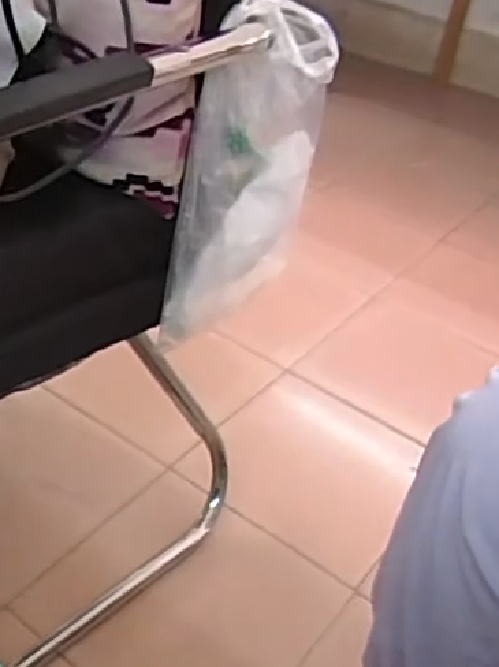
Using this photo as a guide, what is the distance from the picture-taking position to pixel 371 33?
7.170 feet

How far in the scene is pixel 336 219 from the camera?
1616mm

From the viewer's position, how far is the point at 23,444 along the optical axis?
1.05 m

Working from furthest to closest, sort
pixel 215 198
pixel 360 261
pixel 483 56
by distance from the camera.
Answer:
pixel 483 56
pixel 360 261
pixel 215 198

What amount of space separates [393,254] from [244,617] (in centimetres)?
87.1

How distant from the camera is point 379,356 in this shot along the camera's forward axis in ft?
4.33

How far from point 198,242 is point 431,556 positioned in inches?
13.51

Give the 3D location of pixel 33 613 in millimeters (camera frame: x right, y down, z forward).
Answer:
(-249, 323, 857)

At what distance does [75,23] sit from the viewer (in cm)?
63.7

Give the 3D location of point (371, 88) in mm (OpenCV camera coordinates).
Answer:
(309, -628, 2119)

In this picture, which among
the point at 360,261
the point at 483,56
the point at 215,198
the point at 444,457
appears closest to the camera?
the point at 444,457

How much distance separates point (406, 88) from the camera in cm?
217.5

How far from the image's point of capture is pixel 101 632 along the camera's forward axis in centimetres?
85.2

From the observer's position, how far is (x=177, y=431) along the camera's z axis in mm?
1109

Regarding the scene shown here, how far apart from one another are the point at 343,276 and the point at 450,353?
0.889ft

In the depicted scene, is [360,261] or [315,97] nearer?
[315,97]

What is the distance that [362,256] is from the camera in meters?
1.55

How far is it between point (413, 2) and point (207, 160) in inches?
67.97

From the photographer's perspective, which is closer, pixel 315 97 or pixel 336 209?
pixel 315 97

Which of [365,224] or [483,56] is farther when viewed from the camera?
[483,56]

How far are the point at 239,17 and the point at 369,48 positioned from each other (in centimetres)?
167.7

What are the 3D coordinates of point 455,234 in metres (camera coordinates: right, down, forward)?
(0.420, -0.199, 1.665)

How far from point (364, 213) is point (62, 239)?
1.12m
